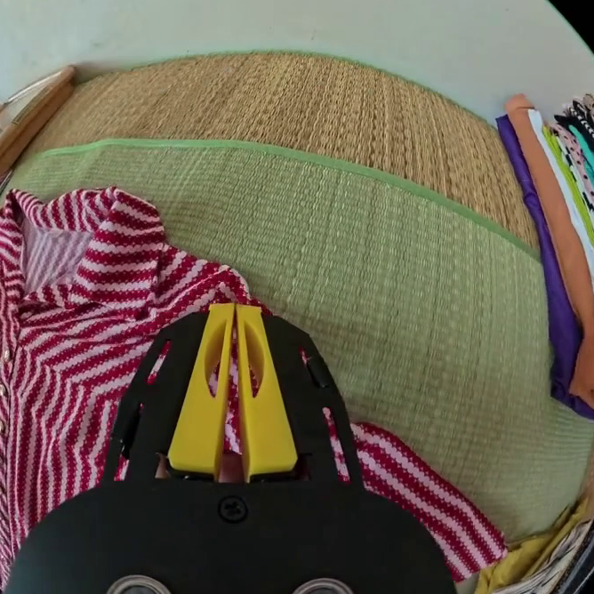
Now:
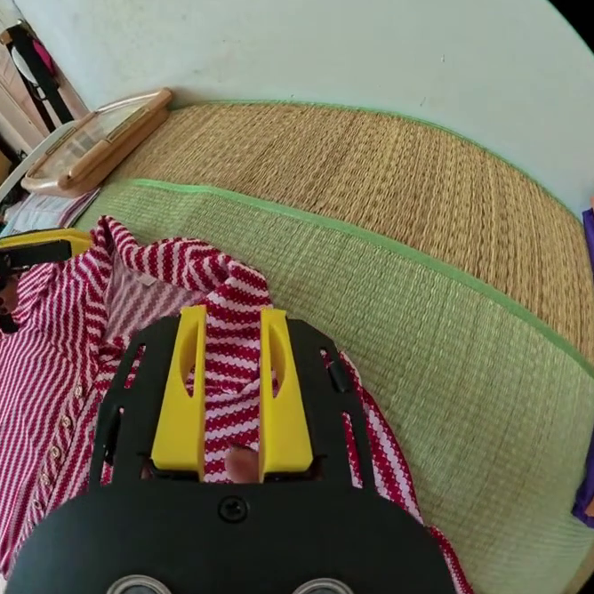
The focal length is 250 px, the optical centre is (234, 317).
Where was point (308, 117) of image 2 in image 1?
[201, 66]
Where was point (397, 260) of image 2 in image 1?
[282, 161]
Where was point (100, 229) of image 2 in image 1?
[7, 203]
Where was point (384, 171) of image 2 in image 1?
[271, 95]
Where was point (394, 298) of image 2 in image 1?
[282, 193]
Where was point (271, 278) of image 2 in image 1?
[163, 201]
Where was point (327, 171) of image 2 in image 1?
[216, 104]
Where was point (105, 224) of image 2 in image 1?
[12, 197]
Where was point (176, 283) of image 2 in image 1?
[79, 228]
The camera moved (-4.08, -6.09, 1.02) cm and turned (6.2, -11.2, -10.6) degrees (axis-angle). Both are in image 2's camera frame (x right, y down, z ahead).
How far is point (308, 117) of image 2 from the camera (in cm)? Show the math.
In image 1: (201, 66)
Lens distortion: too large to triangulate
Estimated depth ≈ 33.4 cm
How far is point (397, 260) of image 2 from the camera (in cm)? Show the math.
In image 1: (282, 161)
Lens distortion: too large to triangulate
Estimated depth ≈ 21.1 cm
